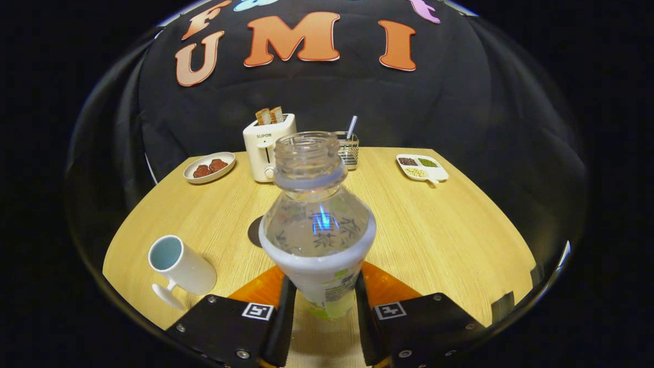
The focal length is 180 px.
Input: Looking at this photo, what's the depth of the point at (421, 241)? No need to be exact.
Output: Somewhere near 294 mm.
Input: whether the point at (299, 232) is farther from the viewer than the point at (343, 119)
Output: no
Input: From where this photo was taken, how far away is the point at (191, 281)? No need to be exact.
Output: 164 mm or so.
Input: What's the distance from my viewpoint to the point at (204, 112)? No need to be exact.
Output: The camera is 621 mm from the point at (204, 112).
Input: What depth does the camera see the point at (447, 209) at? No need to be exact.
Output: That's 367 mm.
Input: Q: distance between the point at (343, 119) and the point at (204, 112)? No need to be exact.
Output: Approximately 636 mm.
